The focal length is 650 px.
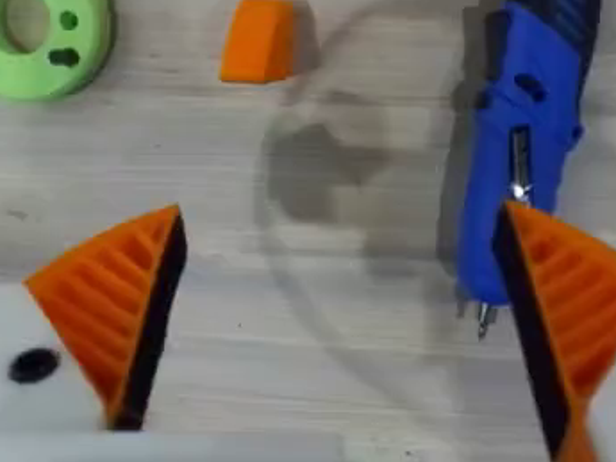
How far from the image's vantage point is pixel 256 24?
0.288 meters

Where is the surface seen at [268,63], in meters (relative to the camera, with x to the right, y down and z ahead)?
(-0.017, -0.072, 0.278)

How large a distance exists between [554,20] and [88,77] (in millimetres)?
246

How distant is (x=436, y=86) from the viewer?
1.149ft

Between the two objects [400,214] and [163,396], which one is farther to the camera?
[163,396]

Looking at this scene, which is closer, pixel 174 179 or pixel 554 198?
pixel 554 198

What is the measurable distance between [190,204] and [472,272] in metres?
0.164

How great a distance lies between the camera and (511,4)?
0.307m

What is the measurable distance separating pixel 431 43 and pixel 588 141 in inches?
3.99

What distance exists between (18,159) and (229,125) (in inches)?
5.03

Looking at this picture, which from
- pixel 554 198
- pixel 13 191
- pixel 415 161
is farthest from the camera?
pixel 13 191

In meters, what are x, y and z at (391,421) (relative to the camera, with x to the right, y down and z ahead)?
(0.052, 0.117, 0.406)

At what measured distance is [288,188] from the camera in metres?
0.374

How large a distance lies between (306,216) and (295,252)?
0.023 m

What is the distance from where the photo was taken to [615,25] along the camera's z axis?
332 millimetres

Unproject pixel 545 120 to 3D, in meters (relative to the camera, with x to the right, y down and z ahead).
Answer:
(0.115, -0.054, 0.310)

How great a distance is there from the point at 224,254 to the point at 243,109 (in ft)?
0.283

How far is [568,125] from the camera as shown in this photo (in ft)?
1.026

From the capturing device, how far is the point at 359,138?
362mm

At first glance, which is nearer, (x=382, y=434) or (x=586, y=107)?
(x=586, y=107)

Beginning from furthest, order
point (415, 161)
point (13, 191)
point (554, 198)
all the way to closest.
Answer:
point (13, 191), point (415, 161), point (554, 198)

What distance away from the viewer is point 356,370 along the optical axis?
0.399m

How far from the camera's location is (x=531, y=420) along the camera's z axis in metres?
0.395
